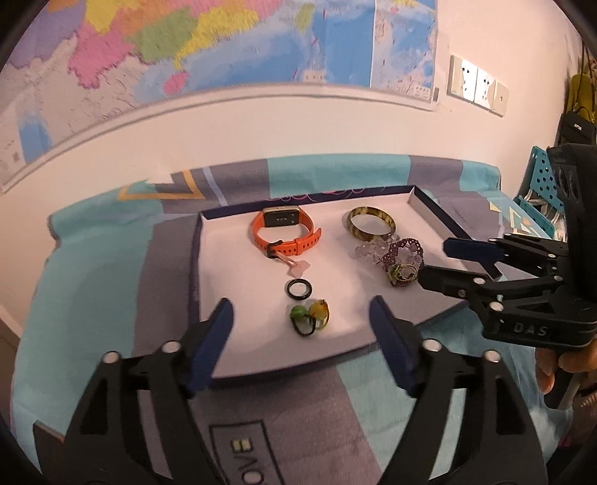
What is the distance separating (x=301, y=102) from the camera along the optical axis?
0.281 meters

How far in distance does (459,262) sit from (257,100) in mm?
334

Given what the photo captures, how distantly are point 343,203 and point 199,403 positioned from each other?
268 mm

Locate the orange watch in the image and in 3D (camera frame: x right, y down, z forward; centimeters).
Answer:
(285, 232), at (-1.7, -0.9, 26.0)

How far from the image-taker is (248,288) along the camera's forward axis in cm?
20.3

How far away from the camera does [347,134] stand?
329 mm

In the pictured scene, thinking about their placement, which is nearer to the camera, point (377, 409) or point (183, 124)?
point (377, 409)

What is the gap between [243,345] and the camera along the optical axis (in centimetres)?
16.1

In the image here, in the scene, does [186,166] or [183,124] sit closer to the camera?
[183,124]

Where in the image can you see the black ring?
(298,289)

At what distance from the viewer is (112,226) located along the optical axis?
0.907 ft

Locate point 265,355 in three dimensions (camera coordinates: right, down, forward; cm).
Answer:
(-2.7, 8.7, 15.7)

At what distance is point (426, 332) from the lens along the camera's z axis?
0.170m

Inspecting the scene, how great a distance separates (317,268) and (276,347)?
0.089m

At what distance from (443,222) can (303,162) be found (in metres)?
0.217

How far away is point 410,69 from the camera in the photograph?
267mm

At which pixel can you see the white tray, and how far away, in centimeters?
(238,283), 20.6 centimeters

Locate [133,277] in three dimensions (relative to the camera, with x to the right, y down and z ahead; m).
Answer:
(-0.186, 0.041, 0.203)

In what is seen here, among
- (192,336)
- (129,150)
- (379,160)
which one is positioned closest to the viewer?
(192,336)

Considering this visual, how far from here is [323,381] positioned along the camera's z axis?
0.144 meters

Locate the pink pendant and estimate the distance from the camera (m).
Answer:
[296, 264], 0.214 m
